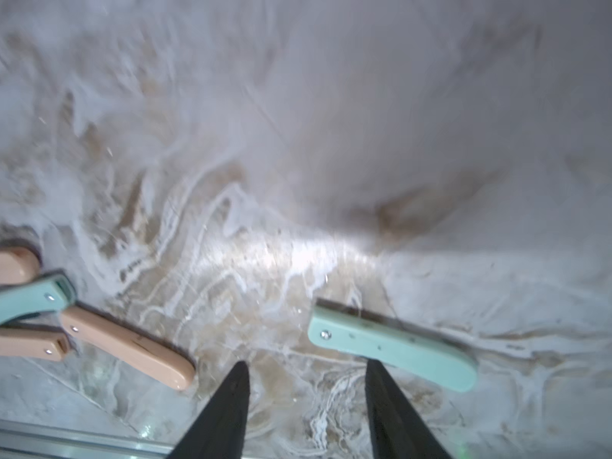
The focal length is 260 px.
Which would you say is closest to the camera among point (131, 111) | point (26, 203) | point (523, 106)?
point (523, 106)

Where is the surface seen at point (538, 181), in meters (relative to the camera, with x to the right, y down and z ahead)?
(0.100, -0.019, 0.110)

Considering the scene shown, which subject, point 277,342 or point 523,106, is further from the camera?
point 277,342

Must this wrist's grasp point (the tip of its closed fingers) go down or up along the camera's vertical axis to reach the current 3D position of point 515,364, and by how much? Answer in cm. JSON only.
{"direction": "down", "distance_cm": 2.0}

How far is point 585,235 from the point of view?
11.4 cm

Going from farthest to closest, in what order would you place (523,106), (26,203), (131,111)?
1. (26,203)
2. (131,111)
3. (523,106)

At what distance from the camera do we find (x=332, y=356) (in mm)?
162

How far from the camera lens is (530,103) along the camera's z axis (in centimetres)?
10.2

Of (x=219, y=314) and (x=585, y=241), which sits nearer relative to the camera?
(x=585, y=241)

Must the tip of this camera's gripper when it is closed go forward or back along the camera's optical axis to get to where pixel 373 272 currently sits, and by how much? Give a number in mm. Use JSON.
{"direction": "forward", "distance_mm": 42}

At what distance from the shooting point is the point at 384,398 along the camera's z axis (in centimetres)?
7.5

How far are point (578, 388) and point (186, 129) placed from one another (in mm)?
245

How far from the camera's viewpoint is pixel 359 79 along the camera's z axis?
10.9 centimetres

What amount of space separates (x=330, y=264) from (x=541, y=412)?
150 millimetres

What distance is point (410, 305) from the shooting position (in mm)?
141

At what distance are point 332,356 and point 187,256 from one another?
0.105m

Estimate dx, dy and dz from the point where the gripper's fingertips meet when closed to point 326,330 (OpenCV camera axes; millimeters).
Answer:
(10, 2, 49)

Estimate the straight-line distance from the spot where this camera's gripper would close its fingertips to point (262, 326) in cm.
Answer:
7.3

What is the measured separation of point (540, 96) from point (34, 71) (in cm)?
23.3

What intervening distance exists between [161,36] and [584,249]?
0.693 feet

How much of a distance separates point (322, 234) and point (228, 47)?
0.090 m

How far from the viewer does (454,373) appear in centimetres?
14.0

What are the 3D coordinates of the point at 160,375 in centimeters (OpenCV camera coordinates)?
(-10.0, 9.3, 17.9)

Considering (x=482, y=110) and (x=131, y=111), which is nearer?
(x=482, y=110)

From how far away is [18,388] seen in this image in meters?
0.234

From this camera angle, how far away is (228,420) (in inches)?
2.82

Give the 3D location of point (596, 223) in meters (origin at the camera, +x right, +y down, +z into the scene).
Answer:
(0.128, -0.003, 0.112)
